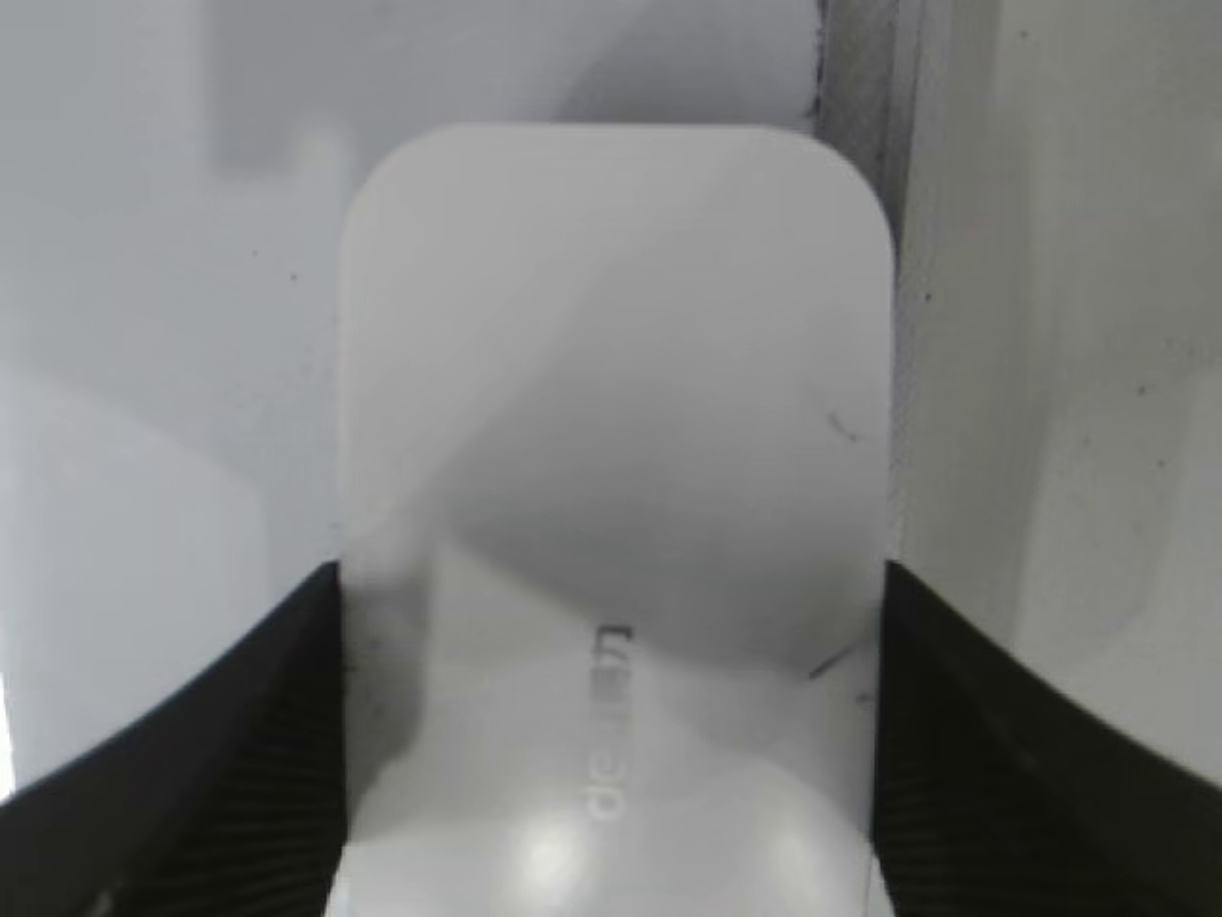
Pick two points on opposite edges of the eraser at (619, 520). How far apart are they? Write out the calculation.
Actual span ≈ 6.0 cm
Endpoints: (344, 520), (886, 520)
Span in the image = 886 − 344 = 542 px
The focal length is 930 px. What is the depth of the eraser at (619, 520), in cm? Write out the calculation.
Depth = focal length × actual span / span in the image = 930 × 6.0 / 542 = 10.3 cm
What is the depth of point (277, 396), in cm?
14.1
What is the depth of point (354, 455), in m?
0.103
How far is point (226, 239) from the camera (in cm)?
13.5
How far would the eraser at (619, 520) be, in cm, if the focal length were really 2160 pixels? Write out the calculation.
Depth = focal length × actual span / span in the image = 2160 × 6.0 / 542 = 23.9 cm
